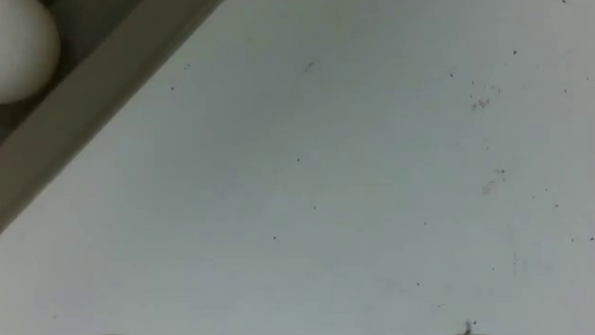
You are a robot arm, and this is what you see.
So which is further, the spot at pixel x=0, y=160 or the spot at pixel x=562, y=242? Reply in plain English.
The spot at pixel x=562, y=242 is further away.

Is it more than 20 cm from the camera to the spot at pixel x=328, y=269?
Yes

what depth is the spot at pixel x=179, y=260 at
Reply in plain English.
It's 29.5 cm away.

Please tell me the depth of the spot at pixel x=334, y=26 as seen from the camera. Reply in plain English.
32.0 cm, roughly.

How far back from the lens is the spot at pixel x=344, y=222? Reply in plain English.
Roughly 30.6 cm from the viewpoint.

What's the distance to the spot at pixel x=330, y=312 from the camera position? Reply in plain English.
It's about 29.9 cm away.

